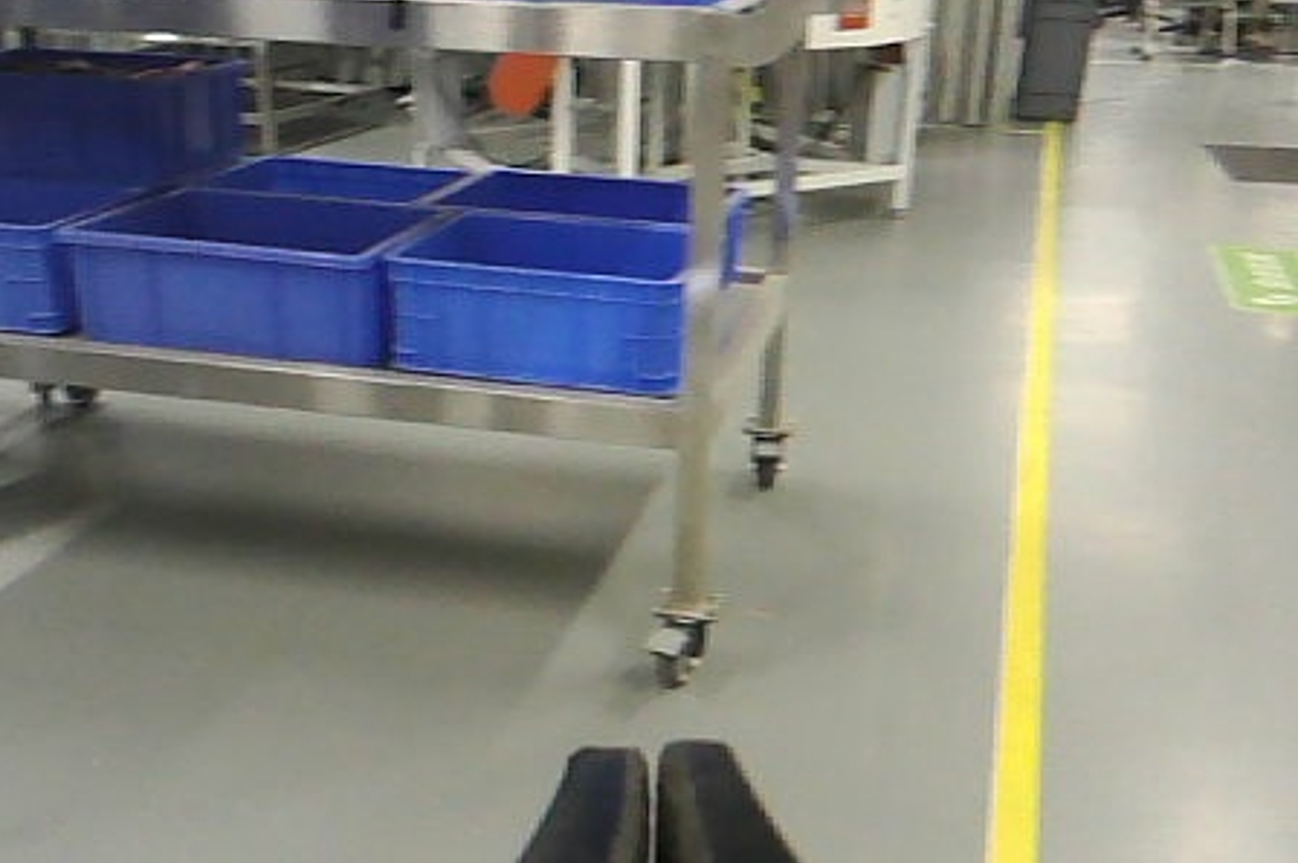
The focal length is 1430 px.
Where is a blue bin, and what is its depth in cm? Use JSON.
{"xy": [195, 270], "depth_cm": 203.4}
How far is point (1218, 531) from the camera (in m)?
2.54
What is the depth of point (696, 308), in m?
1.83
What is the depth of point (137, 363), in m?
2.04
